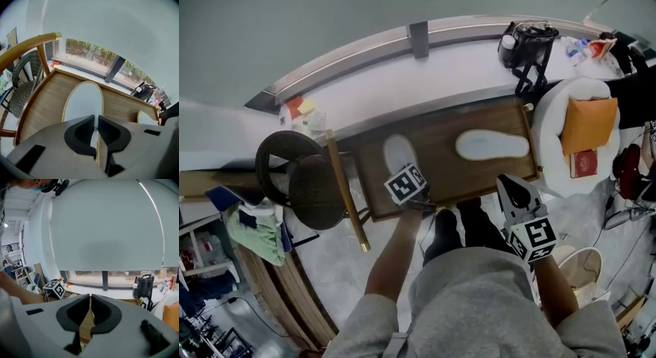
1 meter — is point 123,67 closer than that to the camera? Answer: Yes.
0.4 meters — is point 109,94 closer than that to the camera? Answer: Yes.
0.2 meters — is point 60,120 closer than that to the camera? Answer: Yes.
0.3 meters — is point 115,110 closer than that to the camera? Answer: Yes.
